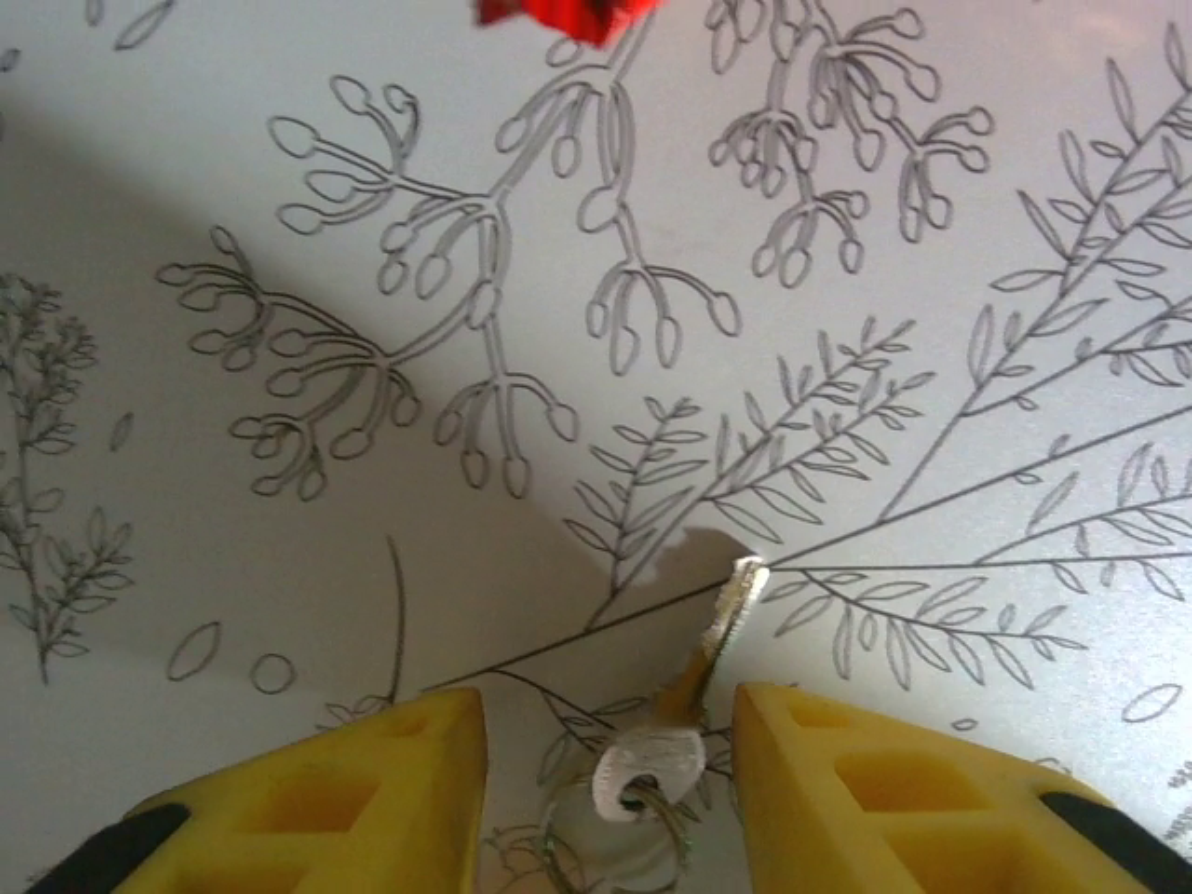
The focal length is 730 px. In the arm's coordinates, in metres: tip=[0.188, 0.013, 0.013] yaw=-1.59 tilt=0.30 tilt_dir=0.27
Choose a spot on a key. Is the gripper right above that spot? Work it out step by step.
Key: at (660, 755)
Where the gripper would land: (613, 705)
Gap right in the picture ≈ 0.007 m
Gap up in the picture ≈ -0.007 m
Picture right, in the arm's axes = (cos(yaw), sin(yaw)) = (cos(-1.59), sin(-1.59)) = (-0.019, -1.000)
Picture up, in the arm's axes = (-sin(yaw), cos(yaw)) = (1.000, -0.019)
Move = gap right * picture right + gap up * picture up = 0.007 * (-0.019, -1.000) + (-0.007) * (1.000, -0.019) = (-0.007, -0.007) m
Target = tip + move = (0.188, 0.013) + (-0.007, -0.007) = (0.181, 0.006) m
Distance to move = sqrt((-0.007)^2 + (-0.007)^2) = 0.010 m
Lined up (within 0.02 m)? 0.010 < 0.02, so yes
